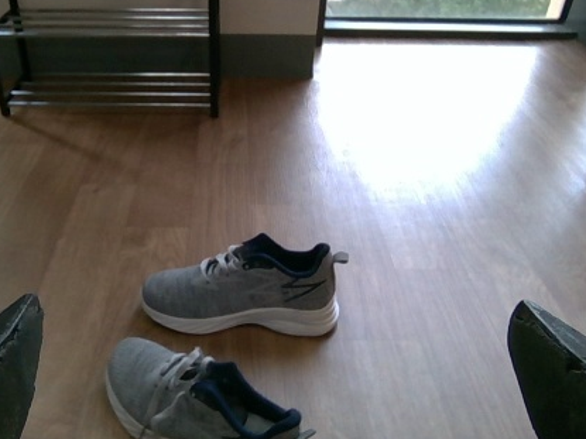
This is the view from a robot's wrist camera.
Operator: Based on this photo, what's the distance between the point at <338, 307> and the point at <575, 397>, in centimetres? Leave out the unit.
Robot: 73.5
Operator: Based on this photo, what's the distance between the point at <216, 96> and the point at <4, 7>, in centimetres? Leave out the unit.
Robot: 57.9
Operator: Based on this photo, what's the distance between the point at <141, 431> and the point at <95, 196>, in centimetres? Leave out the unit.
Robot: 54.3
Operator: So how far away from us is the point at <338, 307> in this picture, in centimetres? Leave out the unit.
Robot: 81.6
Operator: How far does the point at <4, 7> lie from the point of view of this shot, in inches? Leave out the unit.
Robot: 51.2
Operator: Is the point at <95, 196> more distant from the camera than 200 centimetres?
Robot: no
